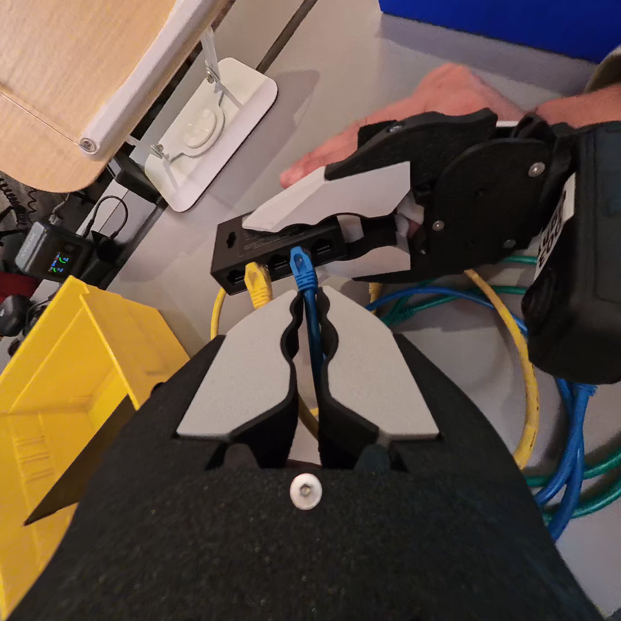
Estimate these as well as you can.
larger camera distance point [357, 67] or point [409, 355]:
point [357, 67]
point [342, 113] camera depth:
0.30 metres
point [565, 268] z distance from camera:
0.08 metres
point [0, 495] z distance from camera:
0.26 metres
